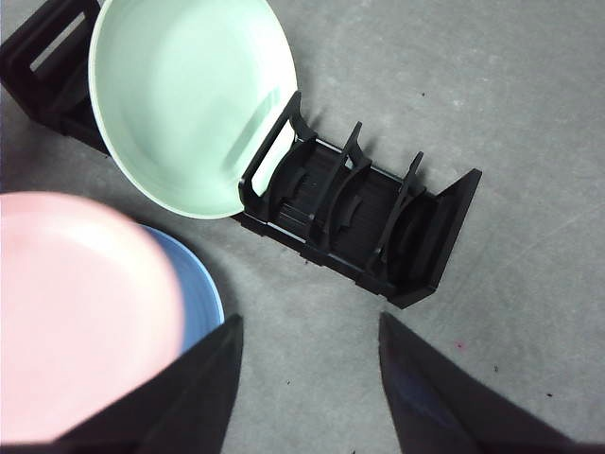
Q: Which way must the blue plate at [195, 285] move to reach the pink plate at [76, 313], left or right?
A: Left
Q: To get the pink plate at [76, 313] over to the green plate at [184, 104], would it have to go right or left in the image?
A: Right
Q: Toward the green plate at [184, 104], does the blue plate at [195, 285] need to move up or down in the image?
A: Up
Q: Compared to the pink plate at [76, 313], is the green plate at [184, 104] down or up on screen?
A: Up
